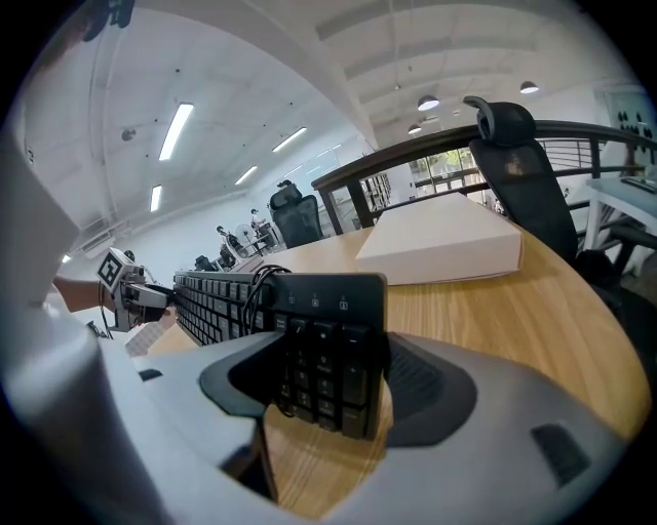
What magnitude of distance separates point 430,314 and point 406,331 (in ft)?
0.130

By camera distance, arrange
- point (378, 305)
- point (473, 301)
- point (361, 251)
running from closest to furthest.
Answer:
point (378, 305) < point (473, 301) < point (361, 251)

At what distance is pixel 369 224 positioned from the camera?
694 mm

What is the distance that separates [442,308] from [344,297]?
0.152m

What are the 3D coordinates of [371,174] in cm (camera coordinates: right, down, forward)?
(15.3, -34.0, 57.9)

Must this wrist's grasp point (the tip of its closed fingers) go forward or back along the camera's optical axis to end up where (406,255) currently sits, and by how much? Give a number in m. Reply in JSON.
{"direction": "forward", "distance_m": 0.098}

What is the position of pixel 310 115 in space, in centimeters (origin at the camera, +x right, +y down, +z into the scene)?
(-67.8, -420.3, 356.1)

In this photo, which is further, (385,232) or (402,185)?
(402,185)

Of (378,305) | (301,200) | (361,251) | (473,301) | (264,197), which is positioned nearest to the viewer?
(378,305)

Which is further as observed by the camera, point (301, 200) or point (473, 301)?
point (301, 200)

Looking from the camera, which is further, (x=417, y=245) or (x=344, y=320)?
(x=417, y=245)

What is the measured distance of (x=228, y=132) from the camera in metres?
2.783

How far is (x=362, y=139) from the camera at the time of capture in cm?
407.5

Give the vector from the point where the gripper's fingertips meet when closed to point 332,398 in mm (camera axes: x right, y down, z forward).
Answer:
(6, 49, -18)

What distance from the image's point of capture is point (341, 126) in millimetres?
3827

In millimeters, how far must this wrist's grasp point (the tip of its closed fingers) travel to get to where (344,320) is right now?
20

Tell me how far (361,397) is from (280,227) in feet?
5.255

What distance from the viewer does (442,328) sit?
14.5 centimetres

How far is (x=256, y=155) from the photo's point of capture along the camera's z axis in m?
4.409

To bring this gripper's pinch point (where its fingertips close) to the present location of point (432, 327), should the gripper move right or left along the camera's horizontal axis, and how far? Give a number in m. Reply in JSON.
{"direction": "right", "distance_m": 0.122}

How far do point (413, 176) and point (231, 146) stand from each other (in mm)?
6775

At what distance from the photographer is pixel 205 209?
4.298 m

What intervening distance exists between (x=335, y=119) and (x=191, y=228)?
5552mm

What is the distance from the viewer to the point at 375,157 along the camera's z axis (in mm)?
527

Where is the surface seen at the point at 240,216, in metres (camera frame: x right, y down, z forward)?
(-3.733, -1.653, 5.563)

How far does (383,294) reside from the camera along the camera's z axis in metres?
0.097

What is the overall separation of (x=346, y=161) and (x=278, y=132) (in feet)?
7.630
